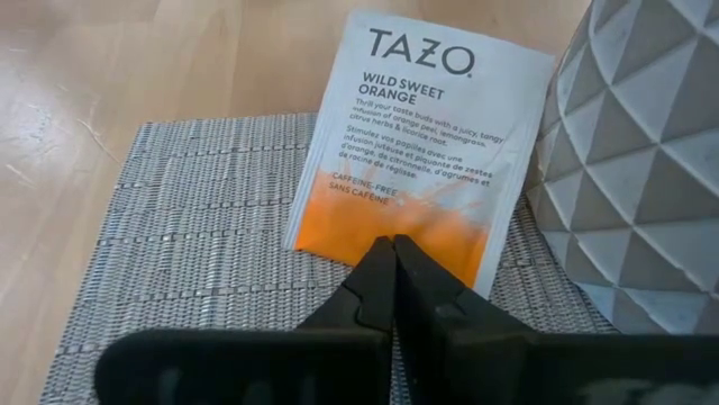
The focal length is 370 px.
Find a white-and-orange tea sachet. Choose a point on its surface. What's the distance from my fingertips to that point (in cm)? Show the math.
Where the fingertips would meet: at (394, 264), depth ≈ 10.9 cm
White-and-orange tea sachet: at (418, 146), depth ≈ 10.2 cm
Ahead = object depth - fingertip depth = 10.2 - 10.9 = -0.7 cm
Right of the fingertips ≈ 0.6 cm
Down from the fingertips ≈ -3.4 cm
Distance = √(ahead² + right² + down²) = √((-0.7)² + 0.6² + (-3.4)²) = 3.5 cm
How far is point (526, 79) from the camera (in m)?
0.10
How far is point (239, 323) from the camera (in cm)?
9.5
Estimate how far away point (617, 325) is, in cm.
9.0
